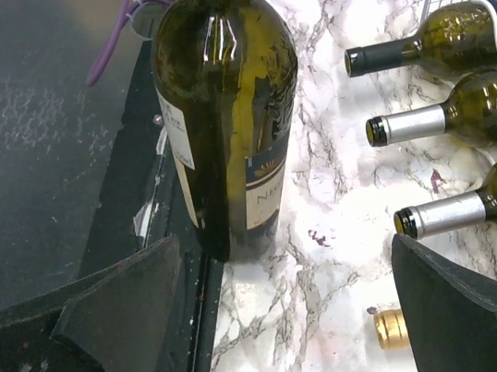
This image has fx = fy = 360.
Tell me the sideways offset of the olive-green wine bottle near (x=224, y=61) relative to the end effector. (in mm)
left by 26 millimeters
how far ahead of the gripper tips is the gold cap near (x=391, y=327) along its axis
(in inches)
0.8 inches
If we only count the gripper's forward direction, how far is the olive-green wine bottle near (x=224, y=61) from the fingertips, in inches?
2.6 inches
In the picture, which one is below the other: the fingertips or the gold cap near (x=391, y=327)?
the gold cap near (x=391, y=327)
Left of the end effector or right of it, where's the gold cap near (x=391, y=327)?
right
